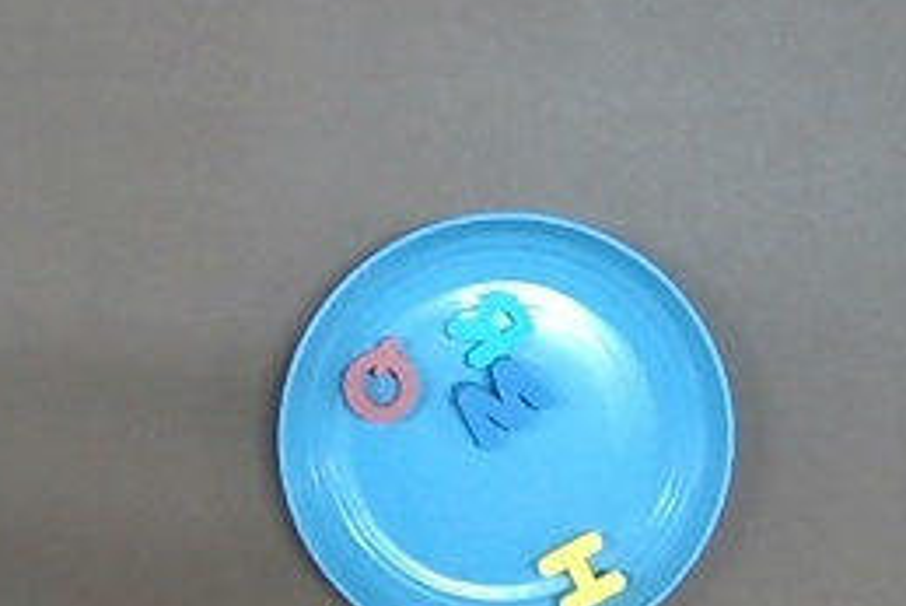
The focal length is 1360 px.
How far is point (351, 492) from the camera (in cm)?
60.4
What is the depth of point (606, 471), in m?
0.603
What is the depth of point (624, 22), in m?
0.584
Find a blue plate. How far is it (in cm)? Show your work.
Pixel: (446, 520)
Edges: (278, 437), (736, 437)
Apparent size = 736 - 278 = 458 px
Physical size: about 19.8 cm
Depth = focal length * physical size / apparent size = 1360 * 19.8 / 458 = 58.8 cm
